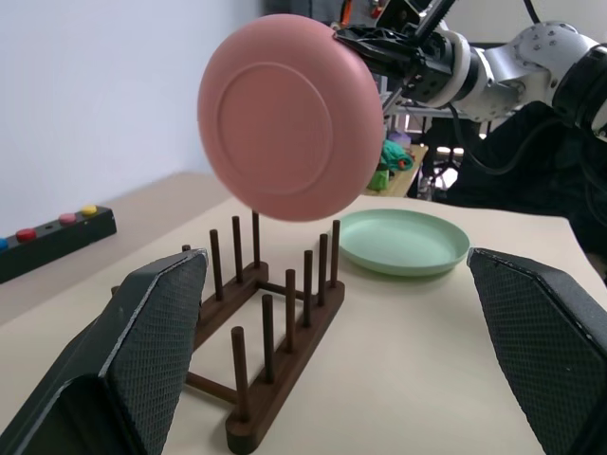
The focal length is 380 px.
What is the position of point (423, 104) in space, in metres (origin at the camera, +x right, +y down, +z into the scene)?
(0.108, -0.114, 0.333)

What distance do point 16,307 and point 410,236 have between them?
477 millimetres

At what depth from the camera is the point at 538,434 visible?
7.3cm

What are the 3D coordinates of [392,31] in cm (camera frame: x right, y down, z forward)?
(7.1, -15.9, 29.4)

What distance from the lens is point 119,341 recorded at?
6.0cm

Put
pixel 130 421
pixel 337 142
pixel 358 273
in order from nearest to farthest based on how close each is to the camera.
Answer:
pixel 130 421, pixel 337 142, pixel 358 273

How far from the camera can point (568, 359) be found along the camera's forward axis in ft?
0.211

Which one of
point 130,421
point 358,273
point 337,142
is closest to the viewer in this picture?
point 130,421

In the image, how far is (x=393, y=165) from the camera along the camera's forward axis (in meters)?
1.029

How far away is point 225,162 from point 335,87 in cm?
10.8

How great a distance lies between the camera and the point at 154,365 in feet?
0.226

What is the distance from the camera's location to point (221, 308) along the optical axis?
339 millimetres

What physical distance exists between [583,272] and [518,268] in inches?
16.33

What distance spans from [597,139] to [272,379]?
0.328m

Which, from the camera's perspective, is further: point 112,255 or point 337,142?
point 112,255

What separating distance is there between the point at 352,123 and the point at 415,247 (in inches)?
11.41

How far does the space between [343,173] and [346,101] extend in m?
0.050

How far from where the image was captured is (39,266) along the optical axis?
465mm

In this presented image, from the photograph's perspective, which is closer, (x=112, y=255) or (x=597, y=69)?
(x=597, y=69)

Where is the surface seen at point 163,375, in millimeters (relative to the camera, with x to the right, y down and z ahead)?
(-27, 28, 72)

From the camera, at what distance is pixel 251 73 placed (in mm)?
258

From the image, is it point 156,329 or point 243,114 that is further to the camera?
point 243,114

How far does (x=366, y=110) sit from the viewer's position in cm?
25.1
